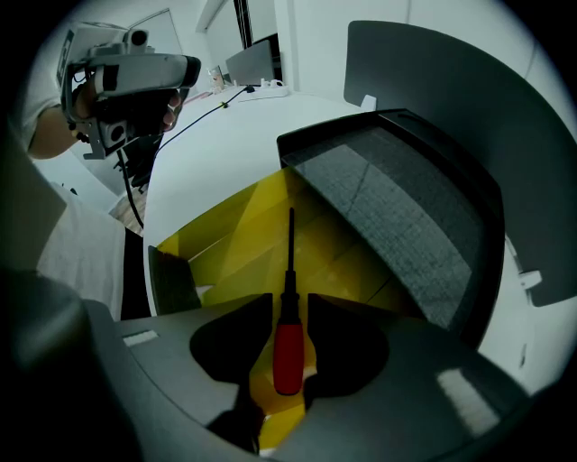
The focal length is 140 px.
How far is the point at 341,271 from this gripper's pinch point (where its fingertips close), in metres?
0.059

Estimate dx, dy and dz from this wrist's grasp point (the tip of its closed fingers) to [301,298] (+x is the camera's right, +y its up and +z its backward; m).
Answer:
(0.018, -0.011, -0.008)

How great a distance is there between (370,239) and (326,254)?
0.057 metres

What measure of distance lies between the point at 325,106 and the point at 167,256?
49.1 cm

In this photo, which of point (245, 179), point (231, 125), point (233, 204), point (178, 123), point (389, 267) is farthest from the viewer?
point (178, 123)

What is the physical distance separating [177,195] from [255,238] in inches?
7.35

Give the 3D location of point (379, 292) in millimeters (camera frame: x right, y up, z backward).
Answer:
(84, -61, -108)

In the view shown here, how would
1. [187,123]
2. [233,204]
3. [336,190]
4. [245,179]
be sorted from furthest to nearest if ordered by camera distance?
[187,123] > [245,179] > [233,204] > [336,190]

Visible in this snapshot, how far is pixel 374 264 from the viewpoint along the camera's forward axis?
119 mm

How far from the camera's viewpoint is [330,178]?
10.1 cm

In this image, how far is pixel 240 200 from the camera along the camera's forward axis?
4.87 inches

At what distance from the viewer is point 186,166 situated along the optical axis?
23.9 centimetres

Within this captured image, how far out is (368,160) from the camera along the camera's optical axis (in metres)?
0.108

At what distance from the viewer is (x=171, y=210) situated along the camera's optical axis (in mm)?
185

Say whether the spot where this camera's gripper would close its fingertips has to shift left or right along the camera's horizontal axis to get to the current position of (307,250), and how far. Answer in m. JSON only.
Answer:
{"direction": "right", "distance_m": 0.025}

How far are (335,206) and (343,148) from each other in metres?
0.071

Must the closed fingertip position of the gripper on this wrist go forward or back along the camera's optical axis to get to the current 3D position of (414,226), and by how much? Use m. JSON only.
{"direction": "back", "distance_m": 0.030}

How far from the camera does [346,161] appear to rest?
10.9 centimetres

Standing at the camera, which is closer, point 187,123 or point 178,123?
point 187,123

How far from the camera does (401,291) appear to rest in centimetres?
10.4

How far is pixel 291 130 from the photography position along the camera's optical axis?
25.2cm

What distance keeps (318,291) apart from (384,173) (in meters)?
0.119

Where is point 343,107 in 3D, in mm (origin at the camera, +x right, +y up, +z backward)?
(155, 350, -307)

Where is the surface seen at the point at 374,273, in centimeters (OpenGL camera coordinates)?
(8.2, -4.5, -11.6)

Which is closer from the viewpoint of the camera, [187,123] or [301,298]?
[301,298]

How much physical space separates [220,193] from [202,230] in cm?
8.4

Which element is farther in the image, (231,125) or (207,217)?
(231,125)
